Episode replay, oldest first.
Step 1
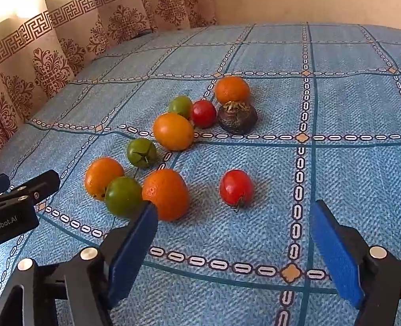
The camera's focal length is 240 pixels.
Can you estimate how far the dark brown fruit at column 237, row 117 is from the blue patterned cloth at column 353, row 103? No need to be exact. 0.14 m.
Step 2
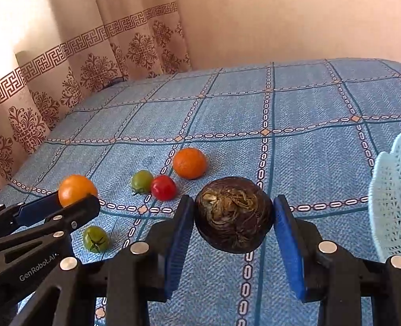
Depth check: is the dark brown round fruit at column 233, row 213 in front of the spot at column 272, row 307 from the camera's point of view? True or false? True.
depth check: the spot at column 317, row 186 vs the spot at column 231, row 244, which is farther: The spot at column 317, row 186.
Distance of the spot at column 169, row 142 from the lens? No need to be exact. 0.36 m.
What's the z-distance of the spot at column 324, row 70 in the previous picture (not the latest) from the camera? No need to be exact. 0.28 m.
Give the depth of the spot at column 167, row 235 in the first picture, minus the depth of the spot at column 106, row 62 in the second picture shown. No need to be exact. -0.50 m.
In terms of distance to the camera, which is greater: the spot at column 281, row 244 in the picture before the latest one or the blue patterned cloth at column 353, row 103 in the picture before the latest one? The blue patterned cloth at column 353, row 103 in the picture before the latest one.
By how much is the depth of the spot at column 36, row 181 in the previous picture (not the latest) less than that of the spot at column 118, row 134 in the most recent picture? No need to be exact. 0.25 m.
